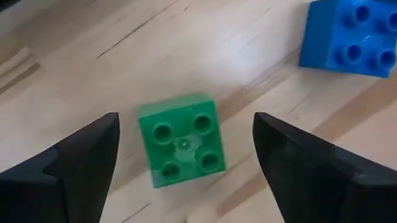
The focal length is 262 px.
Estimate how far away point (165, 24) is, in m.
0.12
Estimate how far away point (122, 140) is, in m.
0.12
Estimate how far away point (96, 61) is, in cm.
11.8
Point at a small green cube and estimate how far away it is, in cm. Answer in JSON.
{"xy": [180, 138], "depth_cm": 10.4}
